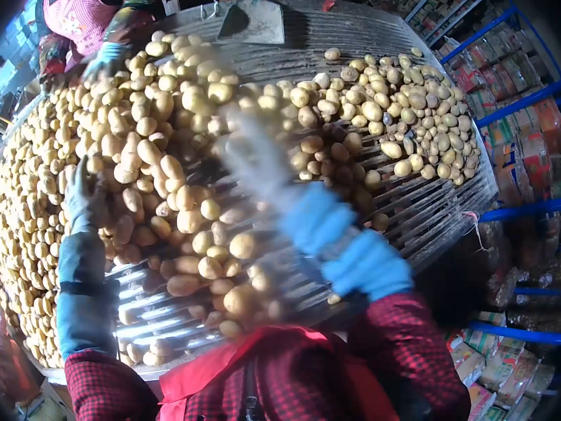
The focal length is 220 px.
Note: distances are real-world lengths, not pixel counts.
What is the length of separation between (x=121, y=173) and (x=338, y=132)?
47.9cm

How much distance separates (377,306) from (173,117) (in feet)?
1.616

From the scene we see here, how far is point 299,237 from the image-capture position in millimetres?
312

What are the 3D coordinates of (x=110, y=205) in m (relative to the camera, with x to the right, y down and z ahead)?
(-0.349, -0.014, 0.344)

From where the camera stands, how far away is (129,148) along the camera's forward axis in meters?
0.311

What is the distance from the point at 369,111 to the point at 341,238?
0.356 metres

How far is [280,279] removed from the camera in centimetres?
41.2

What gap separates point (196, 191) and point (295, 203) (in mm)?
204

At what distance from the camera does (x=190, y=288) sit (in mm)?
368

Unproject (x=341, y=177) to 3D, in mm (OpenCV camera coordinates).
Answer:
(130, -71, 443)

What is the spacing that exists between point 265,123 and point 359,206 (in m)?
0.273

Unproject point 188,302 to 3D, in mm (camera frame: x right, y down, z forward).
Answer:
(-195, 195, 401)

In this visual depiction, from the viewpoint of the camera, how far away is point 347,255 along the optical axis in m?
0.293

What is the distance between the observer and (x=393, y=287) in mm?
251

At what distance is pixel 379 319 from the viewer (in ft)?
0.694

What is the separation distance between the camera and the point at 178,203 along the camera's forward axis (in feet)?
1.218

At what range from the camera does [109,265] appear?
365 mm
